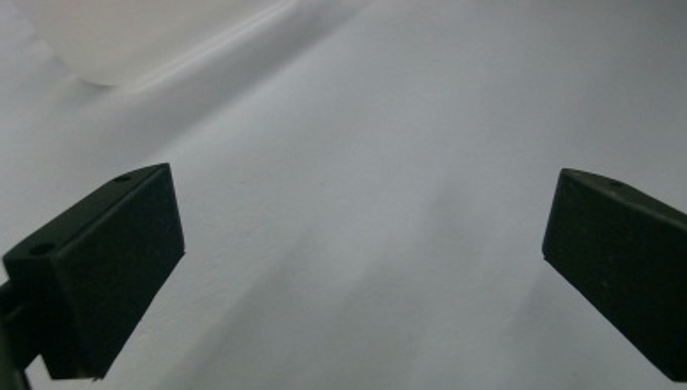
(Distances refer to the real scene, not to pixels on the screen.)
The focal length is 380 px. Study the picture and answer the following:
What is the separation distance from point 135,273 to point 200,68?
13.6cm

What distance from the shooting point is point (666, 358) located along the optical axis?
0.067 m

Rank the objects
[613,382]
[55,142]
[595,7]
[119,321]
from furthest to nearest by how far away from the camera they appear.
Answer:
[595,7]
[55,142]
[613,382]
[119,321]

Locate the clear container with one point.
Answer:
(138, 22)

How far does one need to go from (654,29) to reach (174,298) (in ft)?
0.844

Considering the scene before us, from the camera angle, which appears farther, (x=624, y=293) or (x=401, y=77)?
(x=401, y=77)

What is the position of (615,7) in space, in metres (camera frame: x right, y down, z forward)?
(0.147, -0.101, 0.207)

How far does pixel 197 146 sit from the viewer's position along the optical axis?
6.18 inches

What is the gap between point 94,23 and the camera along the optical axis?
141 millimetres

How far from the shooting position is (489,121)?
6.52 inches

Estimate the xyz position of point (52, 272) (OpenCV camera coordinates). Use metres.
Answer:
(-0.043, 0.011, 0.055)

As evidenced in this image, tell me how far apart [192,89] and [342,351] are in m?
0.131

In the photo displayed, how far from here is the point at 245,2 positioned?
0.184 m

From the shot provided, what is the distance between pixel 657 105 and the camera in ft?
0.564

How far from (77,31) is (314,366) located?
149 mm

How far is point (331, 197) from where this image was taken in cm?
14.5

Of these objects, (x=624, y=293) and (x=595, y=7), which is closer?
(x=624, y=293)

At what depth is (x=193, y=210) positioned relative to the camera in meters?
0.142
